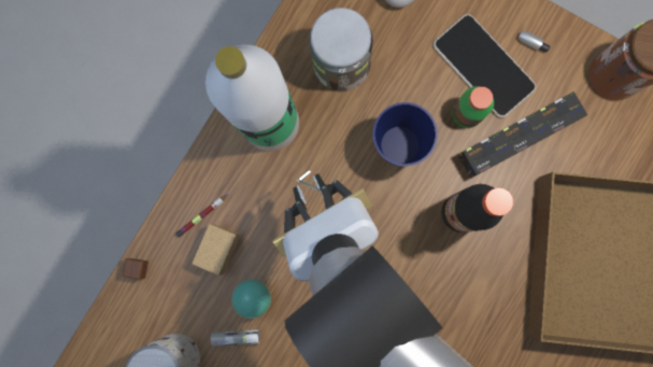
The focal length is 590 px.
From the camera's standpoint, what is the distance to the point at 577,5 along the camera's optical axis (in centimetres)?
152.5

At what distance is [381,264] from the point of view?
1.546 feet

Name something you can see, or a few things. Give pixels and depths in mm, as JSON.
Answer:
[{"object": "bottle", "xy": [476, 208], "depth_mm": 710}, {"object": "bin", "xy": [610, 263], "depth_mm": 869}, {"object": "jar", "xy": [639, 59], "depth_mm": 760}, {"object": "pencil", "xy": [201, 215], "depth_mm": 896}]

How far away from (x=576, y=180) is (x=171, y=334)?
64.1 centimetres

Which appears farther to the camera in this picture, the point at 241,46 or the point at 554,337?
the point at 554,337

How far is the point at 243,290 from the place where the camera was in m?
0.839

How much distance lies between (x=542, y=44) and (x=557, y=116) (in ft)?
0.399

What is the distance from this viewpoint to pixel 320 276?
0.530 m

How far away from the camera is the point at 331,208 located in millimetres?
643

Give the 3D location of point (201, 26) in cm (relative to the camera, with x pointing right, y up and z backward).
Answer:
(-32.8, 41.2, -156.2)

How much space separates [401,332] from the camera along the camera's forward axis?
18.04 inches

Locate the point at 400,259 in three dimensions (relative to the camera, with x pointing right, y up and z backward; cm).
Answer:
(11.2, -11.5, -88.5)

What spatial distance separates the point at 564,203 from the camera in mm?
880

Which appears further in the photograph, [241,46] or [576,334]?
[576,334]

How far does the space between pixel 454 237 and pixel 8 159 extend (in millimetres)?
1223

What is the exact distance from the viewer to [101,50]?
1567 mm

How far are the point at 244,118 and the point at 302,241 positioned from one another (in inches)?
6.42
